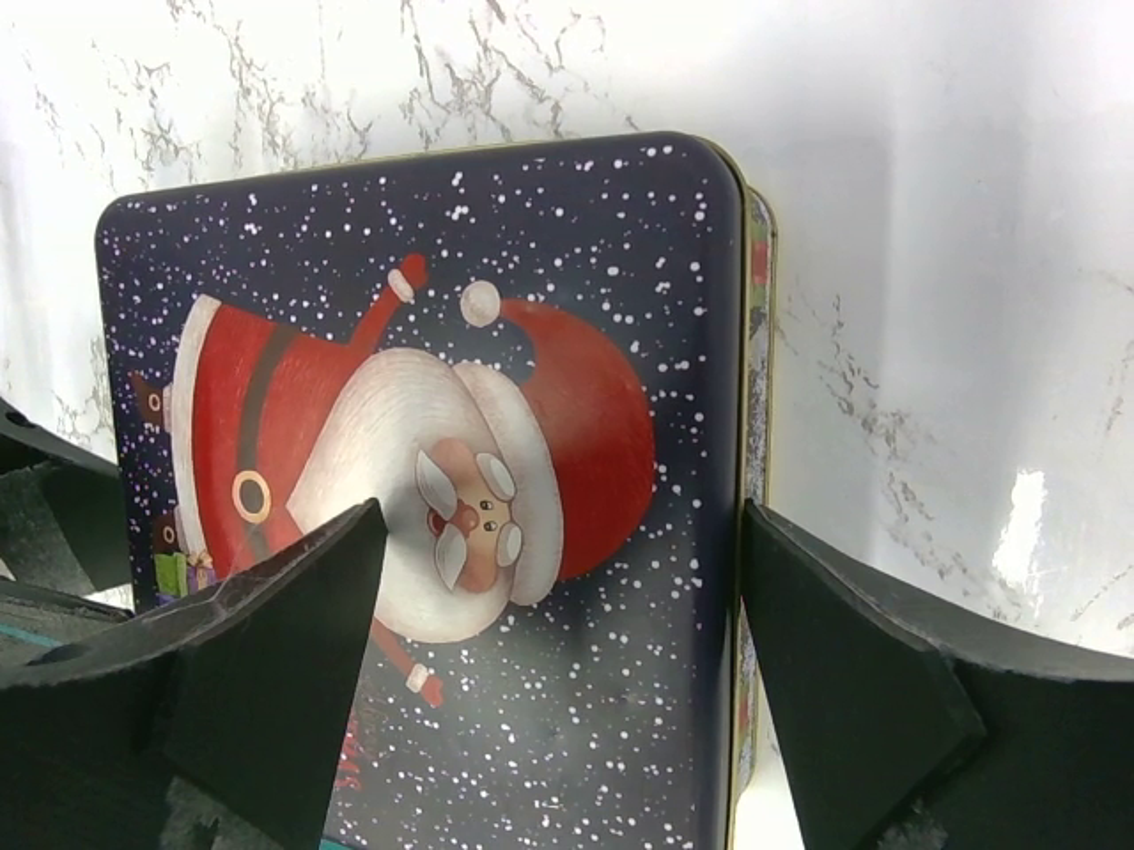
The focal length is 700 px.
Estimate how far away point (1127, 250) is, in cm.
13.8
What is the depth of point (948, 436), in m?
0.158
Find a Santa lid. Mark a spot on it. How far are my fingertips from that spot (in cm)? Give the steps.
Where the fingertips would meet: at (555, 523), depth ≈ 14.9 cm
Santa lid: at (573, 432), depth ≈ 13.3 cm
Forward = object depth − fingertip depth = 13.3 − 14.9 = -1.6 cm
Right of the fingertips ≈ 0.4 cm
Down from the fingertips ≈ -1.9 cm
Total distance = √(forward² + right² + down²) = √((-1.6)² + 0.4² + (-1.9)²) = 2.5 cm
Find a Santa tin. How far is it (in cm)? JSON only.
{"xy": [479, 340], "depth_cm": 13.8}
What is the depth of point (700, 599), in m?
0.129
